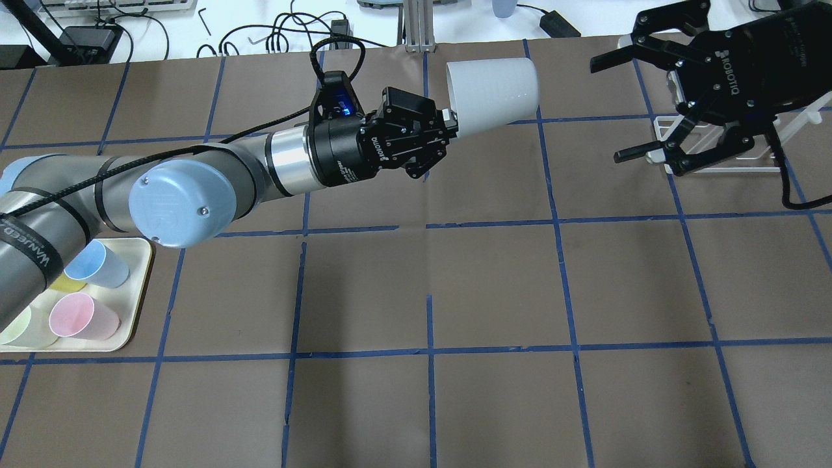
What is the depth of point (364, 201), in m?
0.91
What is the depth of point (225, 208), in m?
0.42
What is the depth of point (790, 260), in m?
0.82
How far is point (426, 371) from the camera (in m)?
0.77
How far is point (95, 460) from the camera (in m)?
0.74
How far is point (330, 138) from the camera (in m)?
0.48
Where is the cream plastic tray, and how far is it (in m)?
(126, 299), 0.852 m
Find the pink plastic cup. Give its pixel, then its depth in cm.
(75, 314), 80.5 cm
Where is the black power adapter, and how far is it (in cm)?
(554, 24), 115.5 cm
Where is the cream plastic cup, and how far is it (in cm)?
(35, 331), 77.8 cm
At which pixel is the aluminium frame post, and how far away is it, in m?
(419, 25), 0.997 m
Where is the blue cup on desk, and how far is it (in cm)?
(502, 8), 117.9 cm
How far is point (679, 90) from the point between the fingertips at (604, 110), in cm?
6.2
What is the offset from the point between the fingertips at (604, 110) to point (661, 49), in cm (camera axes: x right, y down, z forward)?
4.0, -4.7, -2.5
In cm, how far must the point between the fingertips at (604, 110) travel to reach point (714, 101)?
8.6
